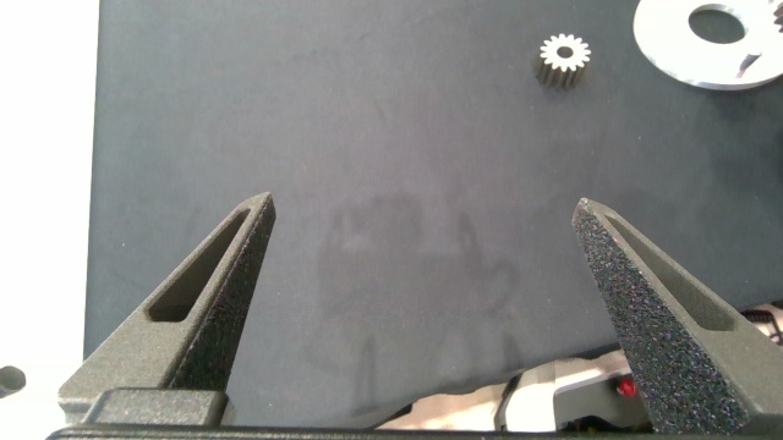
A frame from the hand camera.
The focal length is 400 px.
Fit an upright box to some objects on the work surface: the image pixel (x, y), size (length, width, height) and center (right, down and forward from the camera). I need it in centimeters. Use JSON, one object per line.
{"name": "small metal gear", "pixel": [563, 60], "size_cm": [4.0, 3.9, 2.6], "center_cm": [15.5, -14.3, 36.0]}

